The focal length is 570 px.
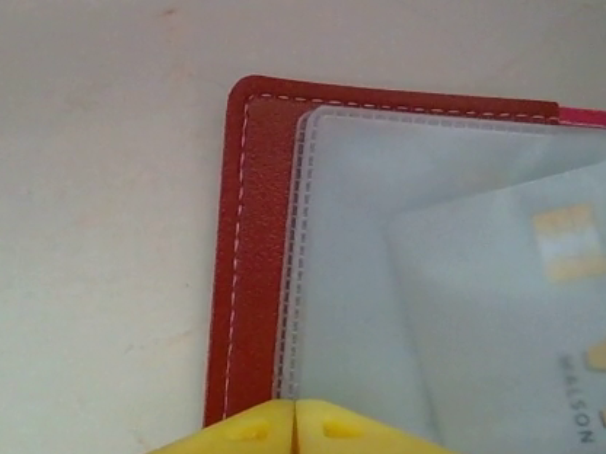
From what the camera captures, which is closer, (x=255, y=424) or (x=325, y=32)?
(x=255, y=424)

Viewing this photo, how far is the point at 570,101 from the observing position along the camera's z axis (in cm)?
10.8

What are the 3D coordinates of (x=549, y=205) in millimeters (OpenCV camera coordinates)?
(40, -3, 93)

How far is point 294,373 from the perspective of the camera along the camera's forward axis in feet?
0.314

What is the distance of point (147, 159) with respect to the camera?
0.342 feet

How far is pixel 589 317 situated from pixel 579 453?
0.021 m

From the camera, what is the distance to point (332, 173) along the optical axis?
0.096m

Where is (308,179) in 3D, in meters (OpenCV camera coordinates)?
(0.001, -0.008, 0.097)

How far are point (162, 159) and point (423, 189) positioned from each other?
47mm

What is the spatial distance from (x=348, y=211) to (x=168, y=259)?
34 millimetres

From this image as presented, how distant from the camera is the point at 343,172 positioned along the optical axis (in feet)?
0.315

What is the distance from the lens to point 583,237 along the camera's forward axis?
0.300ft

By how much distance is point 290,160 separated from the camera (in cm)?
9.7

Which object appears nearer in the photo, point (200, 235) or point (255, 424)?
point (255, 424)

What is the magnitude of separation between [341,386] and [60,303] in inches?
2.05

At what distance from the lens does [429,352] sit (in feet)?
0.305

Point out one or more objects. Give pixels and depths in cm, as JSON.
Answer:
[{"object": "counter", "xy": [9, 160], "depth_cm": 10.3}, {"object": "card holder", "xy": [248, 248], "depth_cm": 9.8}, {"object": "pale credit card", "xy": [520, 349], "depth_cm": 9.1}]
